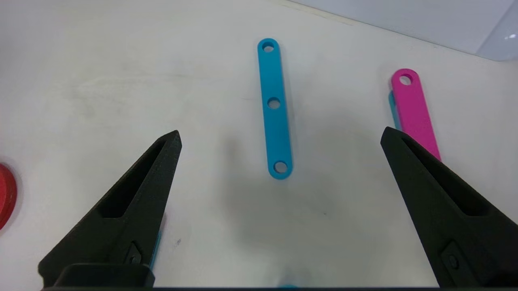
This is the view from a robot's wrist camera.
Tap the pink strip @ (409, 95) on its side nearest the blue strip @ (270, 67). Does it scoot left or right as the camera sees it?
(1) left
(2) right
2
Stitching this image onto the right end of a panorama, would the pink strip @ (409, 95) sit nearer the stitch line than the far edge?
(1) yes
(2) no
2
